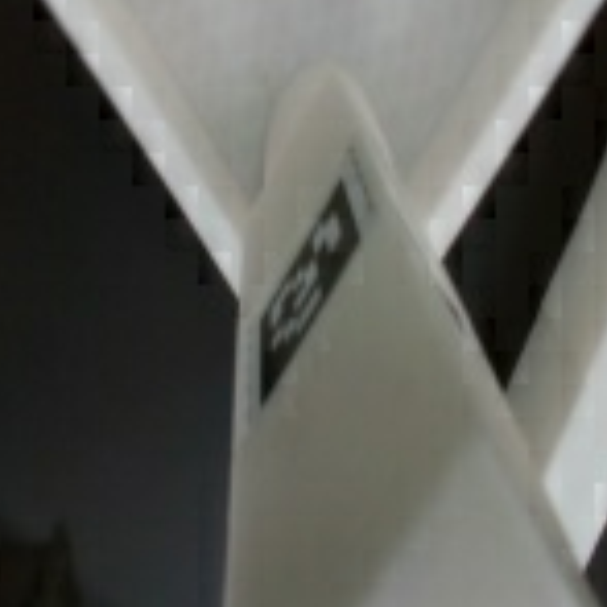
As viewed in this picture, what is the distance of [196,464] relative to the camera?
20.9 centimetres

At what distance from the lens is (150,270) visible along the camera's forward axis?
0.195m

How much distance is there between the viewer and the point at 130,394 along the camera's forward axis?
0.664 feet

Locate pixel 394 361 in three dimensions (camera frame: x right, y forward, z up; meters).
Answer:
(0.010, 0.075, -0.004)

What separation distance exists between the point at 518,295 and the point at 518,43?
0.046 metres

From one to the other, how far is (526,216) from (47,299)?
14.4 centimetres

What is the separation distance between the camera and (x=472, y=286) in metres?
0.201

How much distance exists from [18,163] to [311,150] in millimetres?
101

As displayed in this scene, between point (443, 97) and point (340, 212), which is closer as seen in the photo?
point (340, 212)

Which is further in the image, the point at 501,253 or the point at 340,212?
the point at 501,253

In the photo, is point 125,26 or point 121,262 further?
point 121,262

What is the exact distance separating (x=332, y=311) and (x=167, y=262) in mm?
109

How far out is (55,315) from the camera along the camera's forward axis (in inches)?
7.72

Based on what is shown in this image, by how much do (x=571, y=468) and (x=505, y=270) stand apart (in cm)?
3.9

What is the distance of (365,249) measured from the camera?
0.312 ft

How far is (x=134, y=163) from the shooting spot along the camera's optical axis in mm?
188

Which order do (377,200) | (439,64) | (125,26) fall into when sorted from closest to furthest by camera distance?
(377,200) < (125,26) < (439,64)

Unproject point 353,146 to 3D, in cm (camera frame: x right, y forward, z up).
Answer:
(0.8, 10.5, 1.4)

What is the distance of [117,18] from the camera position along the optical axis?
0.527 feet

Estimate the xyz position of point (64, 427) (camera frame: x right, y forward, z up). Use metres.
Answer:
(-0.074, 0.204, -0.021)

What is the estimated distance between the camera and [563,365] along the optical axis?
0.184 meters

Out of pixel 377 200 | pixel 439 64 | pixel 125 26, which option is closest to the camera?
pixel 377 200
